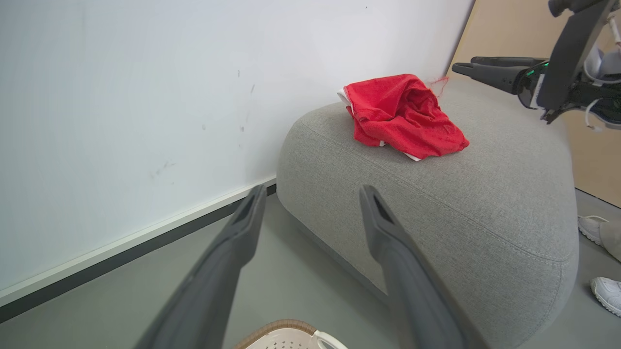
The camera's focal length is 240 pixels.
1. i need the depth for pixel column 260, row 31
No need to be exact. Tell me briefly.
48 centimeters or so.
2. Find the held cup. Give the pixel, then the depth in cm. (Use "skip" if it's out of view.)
skip
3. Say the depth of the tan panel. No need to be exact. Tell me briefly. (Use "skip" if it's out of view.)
Close to 108 centimeters.
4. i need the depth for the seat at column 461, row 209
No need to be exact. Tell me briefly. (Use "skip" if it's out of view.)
Approximately 34 centimeters.
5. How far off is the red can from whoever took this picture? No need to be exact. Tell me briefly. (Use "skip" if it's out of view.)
skip
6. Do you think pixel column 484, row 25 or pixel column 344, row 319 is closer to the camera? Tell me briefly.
I'd say pixel column 344, row 319.
